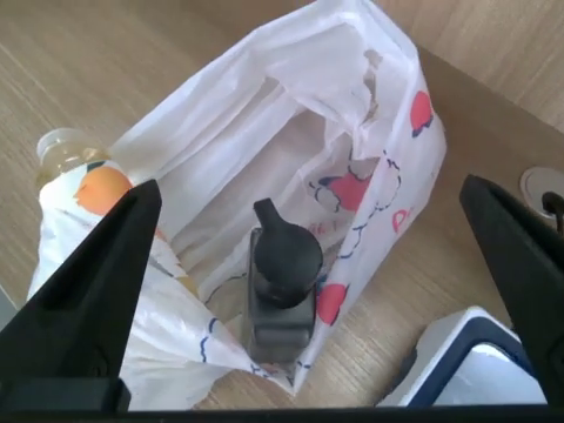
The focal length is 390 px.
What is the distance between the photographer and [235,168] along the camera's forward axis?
32.6 cm

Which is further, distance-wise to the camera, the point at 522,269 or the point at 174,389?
the point at 174,389

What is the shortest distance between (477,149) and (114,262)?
39.2 cm

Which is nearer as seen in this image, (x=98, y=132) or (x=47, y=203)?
(x=47, y=203)

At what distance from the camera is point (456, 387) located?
21.4 cm

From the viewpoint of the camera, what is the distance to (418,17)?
0.419 m

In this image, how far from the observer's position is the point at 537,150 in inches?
15.52

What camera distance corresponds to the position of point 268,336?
0.653 ft

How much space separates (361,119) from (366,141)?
2.0 cm

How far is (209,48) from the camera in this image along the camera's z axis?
43.3 cm

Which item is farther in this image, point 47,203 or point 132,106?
point 132,106

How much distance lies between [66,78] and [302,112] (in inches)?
9.74

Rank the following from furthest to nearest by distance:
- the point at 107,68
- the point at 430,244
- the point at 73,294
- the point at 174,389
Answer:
the point at 107,68, the point at 430,244, the point at 174,389, the point at 73,294

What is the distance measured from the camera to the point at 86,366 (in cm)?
7.3

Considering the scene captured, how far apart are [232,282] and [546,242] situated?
225mm

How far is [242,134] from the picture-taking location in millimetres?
332

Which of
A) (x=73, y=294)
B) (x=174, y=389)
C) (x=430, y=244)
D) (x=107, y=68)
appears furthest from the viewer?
(x=107, y=68)

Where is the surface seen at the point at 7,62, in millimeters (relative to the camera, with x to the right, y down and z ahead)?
(-286, -155, 392)

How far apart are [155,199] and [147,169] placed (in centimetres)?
21.3

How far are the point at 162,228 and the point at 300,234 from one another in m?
0.151

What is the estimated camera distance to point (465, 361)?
219 millimetres

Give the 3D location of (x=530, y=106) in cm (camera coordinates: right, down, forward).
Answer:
(25.7, -10.9, 39.4)

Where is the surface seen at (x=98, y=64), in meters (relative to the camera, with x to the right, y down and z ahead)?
(-0.196, -0.158, 0.404)
